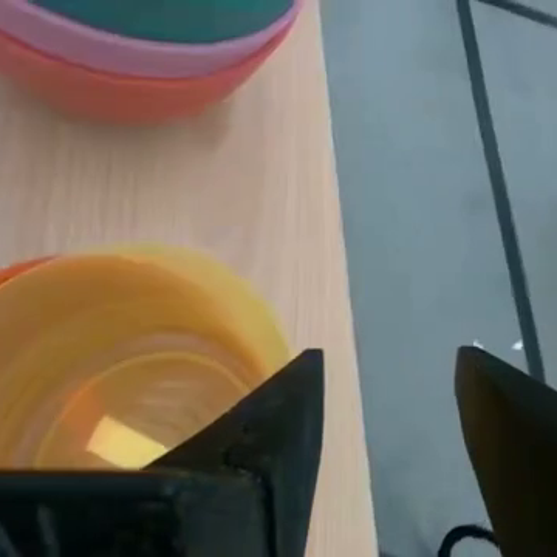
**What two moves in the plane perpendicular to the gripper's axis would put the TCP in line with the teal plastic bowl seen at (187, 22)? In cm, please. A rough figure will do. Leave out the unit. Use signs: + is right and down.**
[-6, -8]

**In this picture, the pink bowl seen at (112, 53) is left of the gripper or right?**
left

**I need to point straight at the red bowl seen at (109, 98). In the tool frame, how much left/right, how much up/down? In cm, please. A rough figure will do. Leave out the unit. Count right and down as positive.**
[-10, -5]

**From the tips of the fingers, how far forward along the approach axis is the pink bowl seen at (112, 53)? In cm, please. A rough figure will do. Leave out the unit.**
8

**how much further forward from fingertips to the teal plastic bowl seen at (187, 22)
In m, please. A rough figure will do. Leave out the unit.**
0.08

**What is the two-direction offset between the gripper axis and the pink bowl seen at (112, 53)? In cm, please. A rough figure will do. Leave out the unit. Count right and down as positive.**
[-8, -7]

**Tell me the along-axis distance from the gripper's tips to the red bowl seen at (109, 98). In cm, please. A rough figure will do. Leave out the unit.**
11

